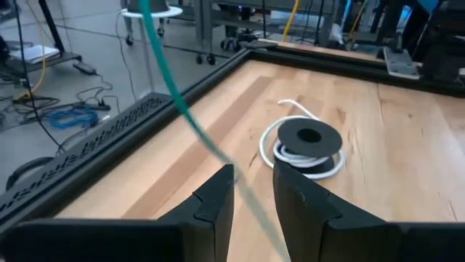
[request] What is the depth gap between the gripper fingertips and the black flat-flanged plastic spool at (310, 138), along the approach direction only?
[A] 227 millimetres
[B] 148 millimetres
[reply] B
[request] Which side of the fingers is the black flat-flanged plastic spool at (310, 138) on, and how far over?
[A] right 74 millimetres
[B] left 74 millimetres
[reply] A
